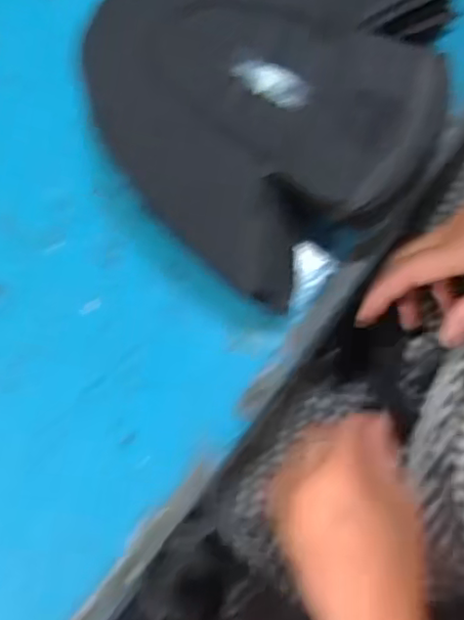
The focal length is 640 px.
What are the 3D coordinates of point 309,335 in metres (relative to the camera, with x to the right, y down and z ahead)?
(0.044, 0.014, 0.354)

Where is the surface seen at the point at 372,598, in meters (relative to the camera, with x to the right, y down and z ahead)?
(0.072, 0.146, 0.326)

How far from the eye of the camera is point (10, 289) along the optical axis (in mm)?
369

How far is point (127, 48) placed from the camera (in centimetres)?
34.5

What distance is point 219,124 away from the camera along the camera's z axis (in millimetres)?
327

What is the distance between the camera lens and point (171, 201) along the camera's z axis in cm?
33.8

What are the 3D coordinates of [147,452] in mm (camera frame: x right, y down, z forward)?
(-46, 77, 350)

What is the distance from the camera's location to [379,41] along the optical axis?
12.80 inches

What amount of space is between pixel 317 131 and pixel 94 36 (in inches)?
5.36

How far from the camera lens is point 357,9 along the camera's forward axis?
0.334 metres

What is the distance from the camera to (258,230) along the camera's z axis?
1.091 ft

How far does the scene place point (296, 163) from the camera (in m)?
0.321

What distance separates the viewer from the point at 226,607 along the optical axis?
0.844 metres

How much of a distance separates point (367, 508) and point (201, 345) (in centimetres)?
12.5
